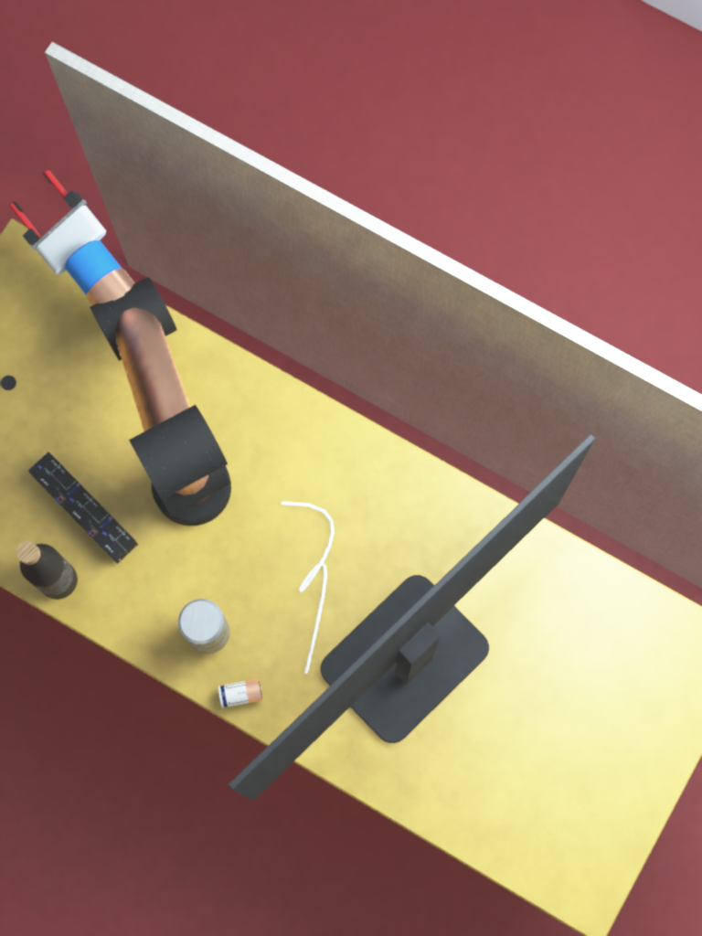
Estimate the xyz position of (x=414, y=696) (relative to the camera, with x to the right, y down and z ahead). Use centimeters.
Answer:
(9.5, 34.1, 236.3)

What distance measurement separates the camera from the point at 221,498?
2412mm

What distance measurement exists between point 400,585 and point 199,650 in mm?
319

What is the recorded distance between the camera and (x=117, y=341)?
2326mm

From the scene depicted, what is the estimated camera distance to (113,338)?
2347 mm

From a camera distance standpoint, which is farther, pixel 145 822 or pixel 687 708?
pixel 145 822

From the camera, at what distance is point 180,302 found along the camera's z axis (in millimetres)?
3238

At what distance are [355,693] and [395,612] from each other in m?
0.288

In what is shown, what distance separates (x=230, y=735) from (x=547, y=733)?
85.7 cm

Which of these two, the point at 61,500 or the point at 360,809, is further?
the point at 360,809

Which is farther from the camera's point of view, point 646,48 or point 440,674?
point 646,48

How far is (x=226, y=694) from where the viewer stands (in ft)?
7.686

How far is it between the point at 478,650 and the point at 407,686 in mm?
120

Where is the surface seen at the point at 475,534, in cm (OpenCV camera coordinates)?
(19.2, 10.2, 243.2)

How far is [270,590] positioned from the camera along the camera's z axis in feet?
7.915

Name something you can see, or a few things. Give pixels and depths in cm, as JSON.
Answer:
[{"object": "bottle", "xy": [47, 569], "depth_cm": 225.6}]

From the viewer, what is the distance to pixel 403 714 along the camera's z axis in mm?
2357

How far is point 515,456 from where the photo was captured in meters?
2.966
